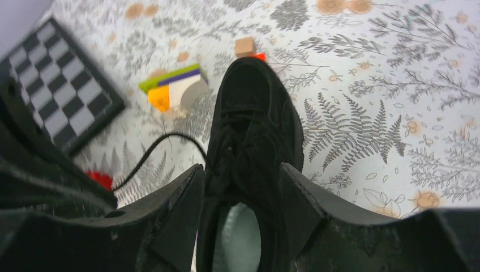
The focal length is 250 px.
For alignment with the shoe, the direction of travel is right.
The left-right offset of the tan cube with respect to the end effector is 0.003 metres right.
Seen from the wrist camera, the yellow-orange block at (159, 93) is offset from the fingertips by 0.115 metres left.
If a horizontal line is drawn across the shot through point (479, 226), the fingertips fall above it.
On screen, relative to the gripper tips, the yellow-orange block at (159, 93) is higher.
